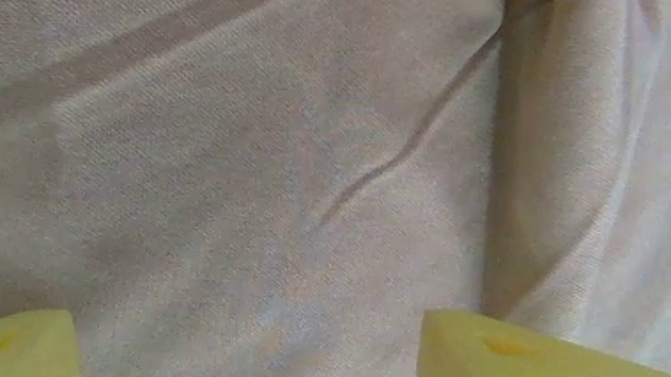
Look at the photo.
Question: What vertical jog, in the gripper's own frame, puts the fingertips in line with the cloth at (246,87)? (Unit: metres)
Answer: 0.026 up

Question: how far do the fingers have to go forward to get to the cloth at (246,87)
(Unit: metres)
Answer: 0.027

